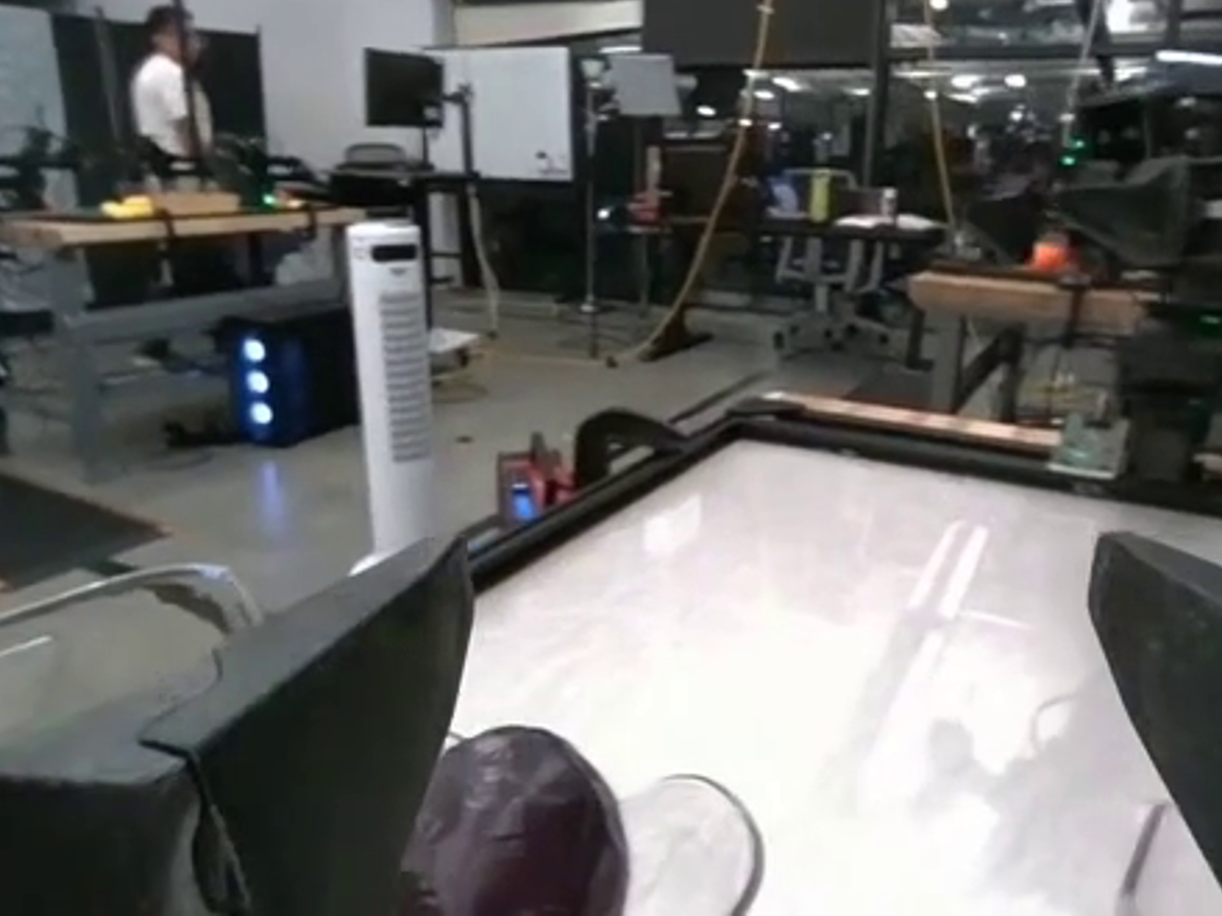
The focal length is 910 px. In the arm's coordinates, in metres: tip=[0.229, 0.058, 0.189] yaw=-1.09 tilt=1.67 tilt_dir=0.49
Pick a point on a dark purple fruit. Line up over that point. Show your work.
Dark purple fruit: at (519, 819)
Spot straight below the gripper: below the image
Error right in the image ≈ -0.042 m
Error up in the image ≈ 0.050 m
Image right, in the arm's axes = (cos(yaw), sin(yaw)) = (cos(-1.09), sin(-1.09)) = (0.462, -0.887)
Image up, in the arm's axes = (-sin(yaw), cos(yaw)) = (0.887, 0.462)
Move = error right × image right + error up × image up = -0.042 × (0.462, -0.887) + 0.050 × (0.887, 0.462) = (0.025, 0.060) m
Target = tip + move = (0.229, 0.058) + (0.025, 0.060) = (0.254, 0.118) m
Distance to move = √(0.025² + 0.060²) = 0.065 m
Lined up before the move (within 0.02 m)? 0.065 ≥ 0.02, so no
